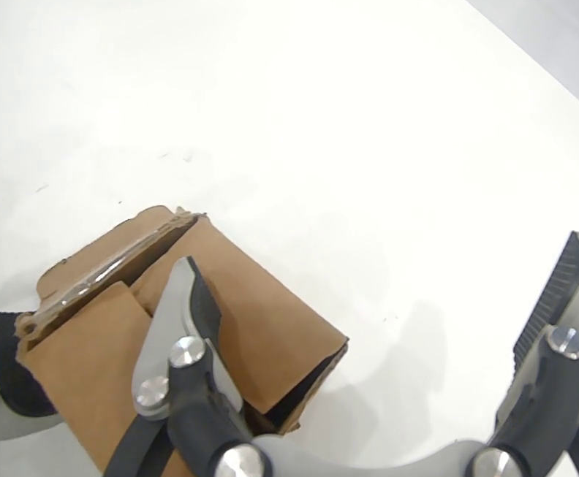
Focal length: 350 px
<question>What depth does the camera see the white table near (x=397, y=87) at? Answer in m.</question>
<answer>0.298</answer>
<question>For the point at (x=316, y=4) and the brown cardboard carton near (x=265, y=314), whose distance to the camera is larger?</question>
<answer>point at (x=316, y=4)</answer>
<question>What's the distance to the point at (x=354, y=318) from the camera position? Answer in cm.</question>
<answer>21.0</answer>
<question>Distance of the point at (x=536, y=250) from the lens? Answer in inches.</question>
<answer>9.1</answer>
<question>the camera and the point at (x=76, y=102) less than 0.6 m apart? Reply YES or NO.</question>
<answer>YES</answer>
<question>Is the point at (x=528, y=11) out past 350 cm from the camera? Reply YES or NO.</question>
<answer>NO</answer>
